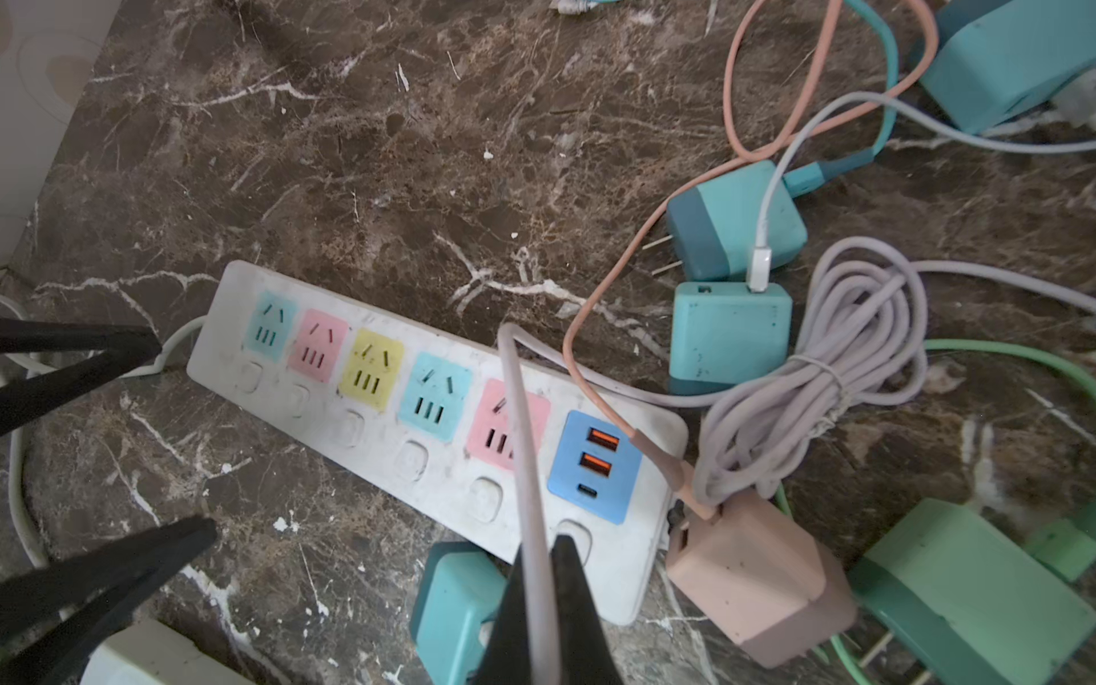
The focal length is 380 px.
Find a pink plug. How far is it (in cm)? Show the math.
Location: (754, 581)
Endpoints: (716, 624), (803, 529)
Size in the image = √((803 - 716)² + (624 - 529)²) = 129 px
Actual size ≈ 4.3 cm
Distance = focal length · actual size / size in the image = 380 · 4.3 / 129 = 12.7 cm
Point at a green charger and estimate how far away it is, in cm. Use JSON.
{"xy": [972, 587], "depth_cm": 12.0}
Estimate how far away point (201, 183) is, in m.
0.33
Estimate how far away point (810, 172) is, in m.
0.16
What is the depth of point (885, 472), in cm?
15.1
